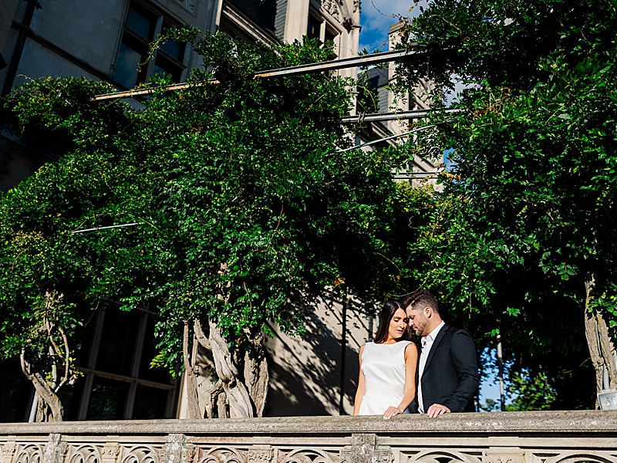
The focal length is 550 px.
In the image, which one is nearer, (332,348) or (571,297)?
(571,297)

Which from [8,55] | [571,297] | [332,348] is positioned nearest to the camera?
[571,297]

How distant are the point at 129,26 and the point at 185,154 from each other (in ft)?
27.9

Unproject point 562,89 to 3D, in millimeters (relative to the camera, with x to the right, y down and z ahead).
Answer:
(2456, -1368, 5255)

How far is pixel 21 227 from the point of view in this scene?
329 inches

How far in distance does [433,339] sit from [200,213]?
353cm

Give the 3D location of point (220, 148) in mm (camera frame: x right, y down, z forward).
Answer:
(-1105, -1038, 6868)

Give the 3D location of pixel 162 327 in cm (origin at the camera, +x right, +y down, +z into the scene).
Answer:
(-193, 127, 727)

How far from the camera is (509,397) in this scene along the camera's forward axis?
17100 millimetres

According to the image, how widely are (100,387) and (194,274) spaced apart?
543 centimetres

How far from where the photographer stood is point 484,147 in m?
5.91

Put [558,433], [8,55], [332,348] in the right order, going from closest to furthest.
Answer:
[558,433] < [8,55] < [332,348]

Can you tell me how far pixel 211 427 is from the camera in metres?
4.71

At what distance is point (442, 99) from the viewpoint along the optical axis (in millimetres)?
7027

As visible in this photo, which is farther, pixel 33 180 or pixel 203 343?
pixel 33 180

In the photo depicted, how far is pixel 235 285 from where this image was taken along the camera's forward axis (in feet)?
21.8

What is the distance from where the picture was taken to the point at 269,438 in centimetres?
426

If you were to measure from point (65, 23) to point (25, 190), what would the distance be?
210 inches

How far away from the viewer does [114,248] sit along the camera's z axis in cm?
781

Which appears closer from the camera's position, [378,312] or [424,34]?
[424,34]

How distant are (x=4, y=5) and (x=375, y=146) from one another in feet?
39.8

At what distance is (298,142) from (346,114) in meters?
2.03

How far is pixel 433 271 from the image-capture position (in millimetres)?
7329
